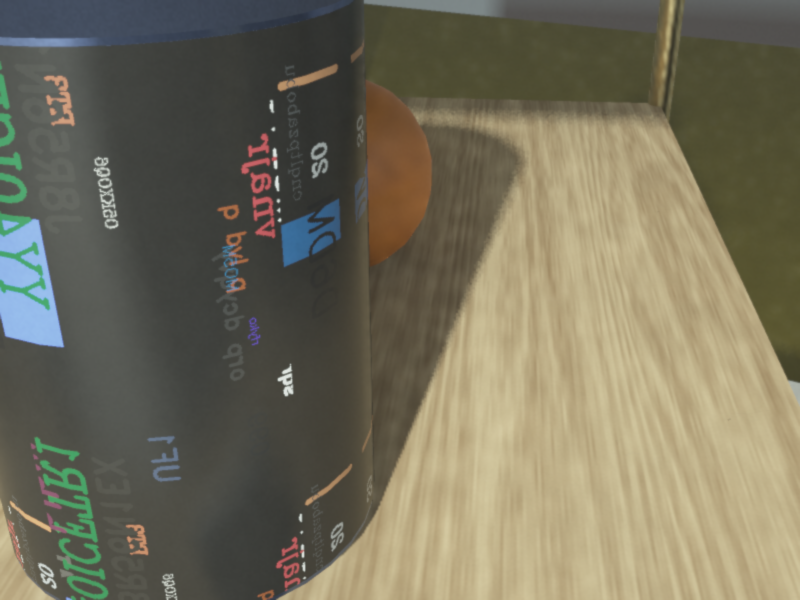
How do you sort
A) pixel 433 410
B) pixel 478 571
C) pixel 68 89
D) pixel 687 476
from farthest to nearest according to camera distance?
pixel 433 410
pixel 687 476
pixel 478 571
pixel 68 89

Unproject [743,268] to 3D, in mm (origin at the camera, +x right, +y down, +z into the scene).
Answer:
(877, -80, 2434)

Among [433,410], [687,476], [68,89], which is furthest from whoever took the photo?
[433,410]

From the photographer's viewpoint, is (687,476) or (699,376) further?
(699,376)

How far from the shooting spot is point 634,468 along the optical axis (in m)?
0.21

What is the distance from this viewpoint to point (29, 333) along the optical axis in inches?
5.60

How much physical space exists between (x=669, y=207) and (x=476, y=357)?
0.420 ft

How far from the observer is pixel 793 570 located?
7.25 inches

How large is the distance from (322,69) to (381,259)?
0.15 metres

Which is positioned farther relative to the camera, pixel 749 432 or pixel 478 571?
pixel 749 432

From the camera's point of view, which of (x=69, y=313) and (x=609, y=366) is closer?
(x=69, y=313)

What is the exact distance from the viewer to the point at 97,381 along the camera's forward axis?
144mm

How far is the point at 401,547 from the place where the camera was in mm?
190

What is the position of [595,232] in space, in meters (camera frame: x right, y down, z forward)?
(0.067, -0.023, 0.325)

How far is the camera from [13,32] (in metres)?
0.12

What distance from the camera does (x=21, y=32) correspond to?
12.0cm

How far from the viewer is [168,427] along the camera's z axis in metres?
0.15

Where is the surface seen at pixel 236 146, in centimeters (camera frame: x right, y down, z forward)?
(-2.3, -2.1, 13.2)

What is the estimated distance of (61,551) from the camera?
0.539 feet

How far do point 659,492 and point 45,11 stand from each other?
0.500 ft

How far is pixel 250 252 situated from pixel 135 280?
0.055ft

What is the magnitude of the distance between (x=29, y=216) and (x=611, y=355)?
16.5 cm
